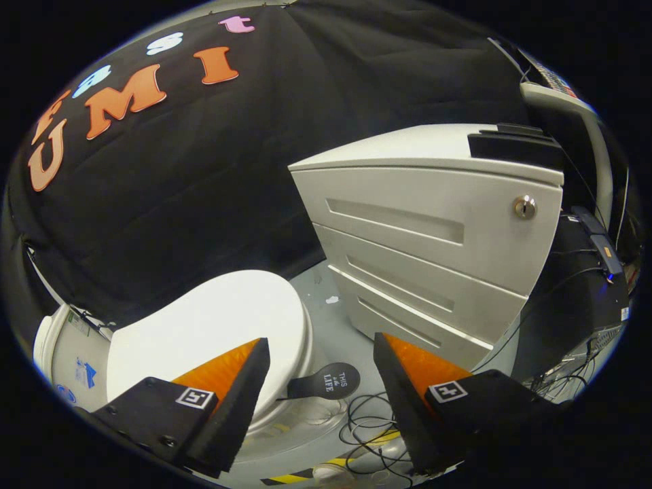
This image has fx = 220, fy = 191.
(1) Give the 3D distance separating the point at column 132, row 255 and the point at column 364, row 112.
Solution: Roughly 1.676 m in a straight line.
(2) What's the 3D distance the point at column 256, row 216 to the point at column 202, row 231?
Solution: Around 0.341 m, point to point.
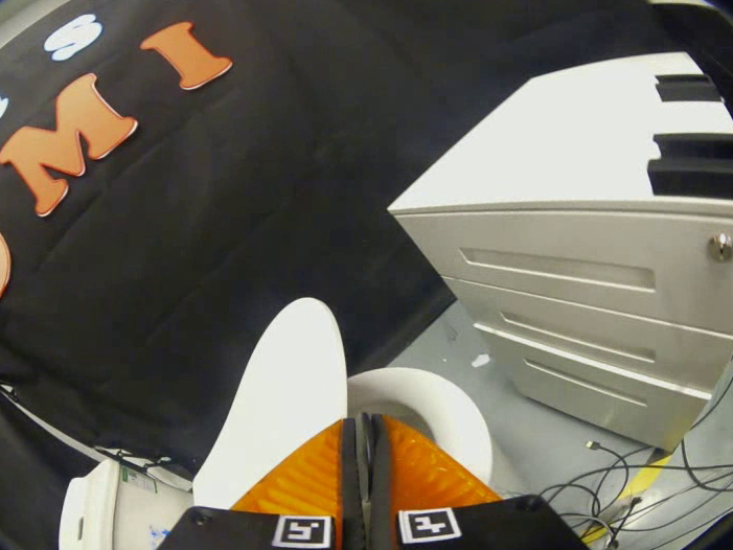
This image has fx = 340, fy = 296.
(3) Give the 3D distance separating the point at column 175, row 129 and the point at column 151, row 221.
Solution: Roughly 0.358 m in a straight line.
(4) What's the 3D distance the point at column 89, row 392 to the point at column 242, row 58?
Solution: Around 1.611 m, point to point.
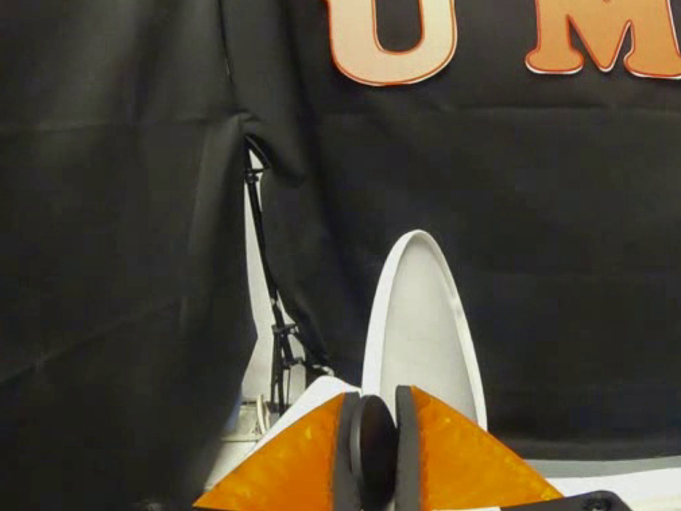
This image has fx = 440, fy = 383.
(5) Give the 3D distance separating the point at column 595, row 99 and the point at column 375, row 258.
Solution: Roughly 0.822 m in a straight line.
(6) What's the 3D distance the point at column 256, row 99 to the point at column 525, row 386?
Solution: Around 1.356 m, point to point.
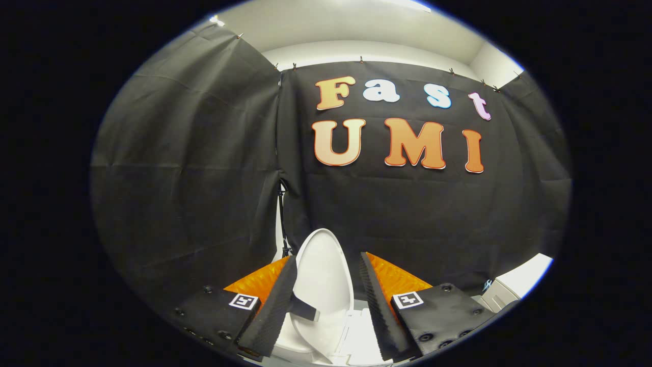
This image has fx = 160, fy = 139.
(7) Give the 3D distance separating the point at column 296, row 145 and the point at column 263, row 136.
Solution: Roughly 0.302 m in a straight line.
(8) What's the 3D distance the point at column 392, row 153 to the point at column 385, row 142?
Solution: Around 0.102 m, point to point.
